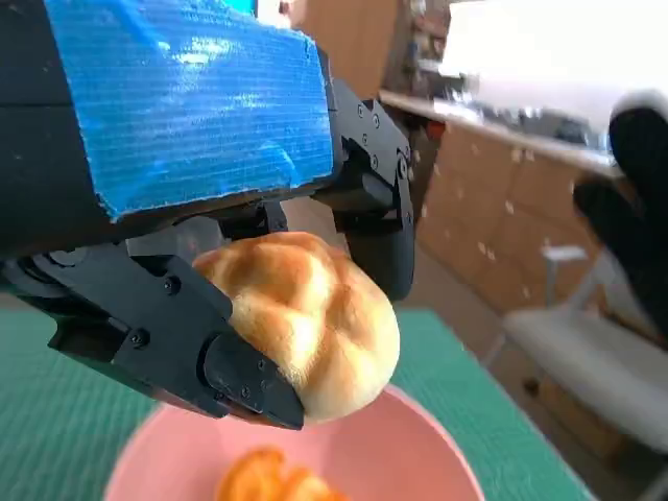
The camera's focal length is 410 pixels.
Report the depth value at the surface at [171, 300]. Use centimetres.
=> About 8.2 centimetres
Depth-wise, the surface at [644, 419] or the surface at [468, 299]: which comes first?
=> The surface at [644, 419]
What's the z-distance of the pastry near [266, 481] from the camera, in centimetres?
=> About 25.0 centimetres
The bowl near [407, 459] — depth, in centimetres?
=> About 27.7 centimetres
